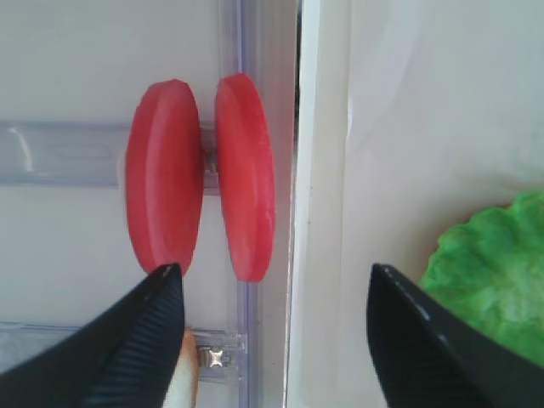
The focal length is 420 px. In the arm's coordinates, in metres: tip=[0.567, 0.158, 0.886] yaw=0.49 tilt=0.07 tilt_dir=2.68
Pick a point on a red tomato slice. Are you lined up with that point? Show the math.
Red tomato slice: pixel (244, 150)
Where the gripper would land: (277, 247)
Offset right in the image ≈ -0.011 m
Offset up in the image ≈ 0.033 m
Image right, in the arm's axes = (cos(yaw), sin(yaw)) = (cos(0.49), sin(0.49)) = (0.882, 0.471)
Image up, in the arm's axes = (-sin(yaw), cos(yaw)) = (-0.471, 0.882)
Move = offset right * image right + offset up * image up = -0.011 * (0.882, 0.471) + 0.033 * (-0.471, 0.882) = (-0.025, 0.024) m
Target = tip + move = (0.567, 0.158) + (-0.025, 0.024) = (0.542, 0.182) m
Distance to move = sqrt((-0.025)^2 + 0.024^2) = 0.035 m
Lined up (within 0.02 m)? 0.035 >= 0.02, so no
